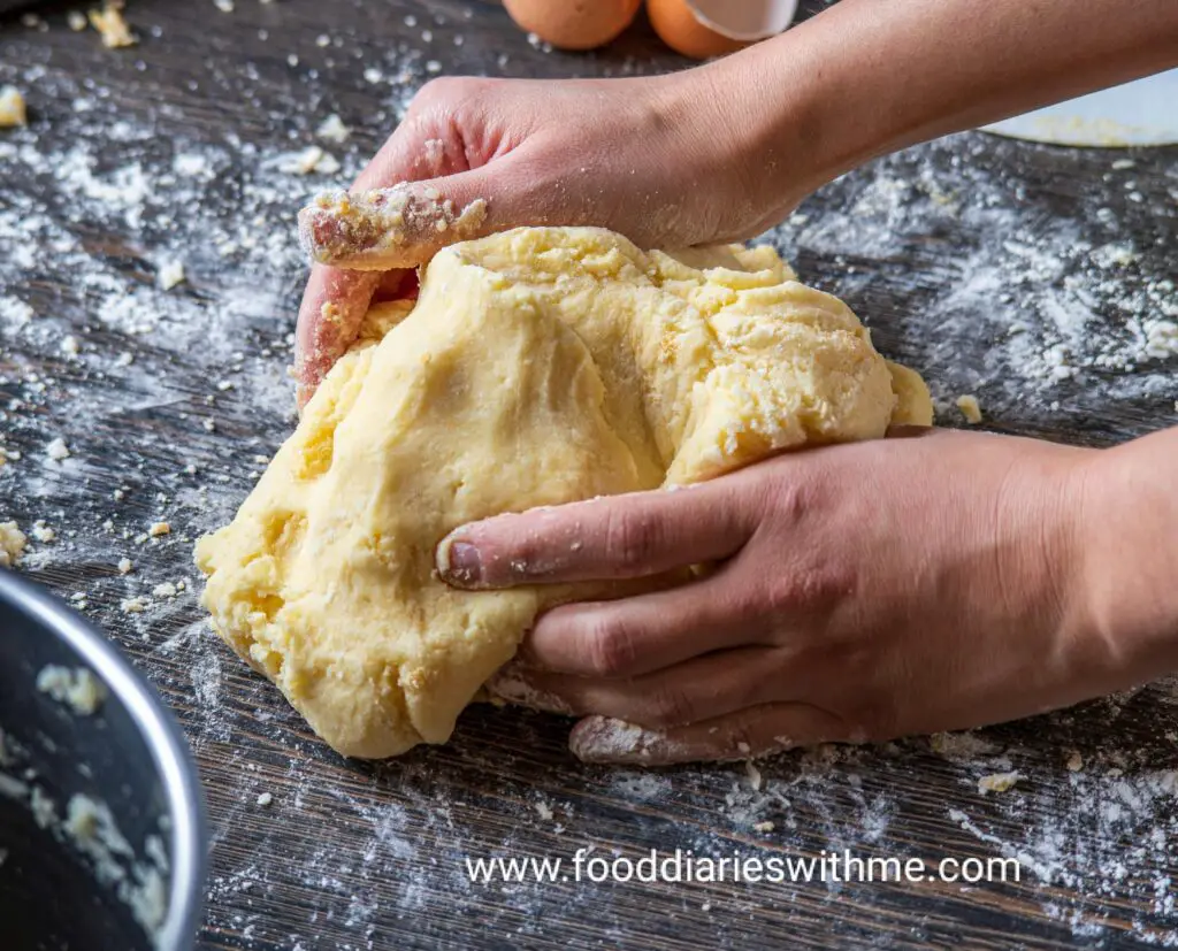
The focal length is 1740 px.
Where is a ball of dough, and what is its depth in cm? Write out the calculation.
Location: (515, 441)
Opposite edges: (221, 635), (792, 276)
Size in pixels = √((792 - 221)² + (635 - 276)²) = 674 px
Actual size ≈ 19.0 cm
Depth = focal length × actual size / size in pixels = 1740 × 19.0 / 674 = 49.1 cm
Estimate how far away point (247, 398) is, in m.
0.595
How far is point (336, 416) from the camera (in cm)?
51.2
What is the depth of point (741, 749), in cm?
49.6
